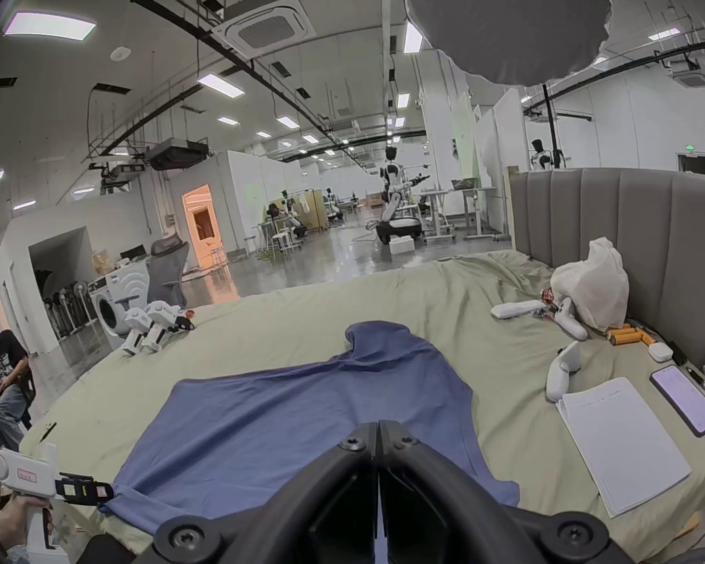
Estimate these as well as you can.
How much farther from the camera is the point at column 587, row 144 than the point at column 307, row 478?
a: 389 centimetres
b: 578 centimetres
b
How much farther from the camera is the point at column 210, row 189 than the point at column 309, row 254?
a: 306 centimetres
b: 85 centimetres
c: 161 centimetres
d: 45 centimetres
c
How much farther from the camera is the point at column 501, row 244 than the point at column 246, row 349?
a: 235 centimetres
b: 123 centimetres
a
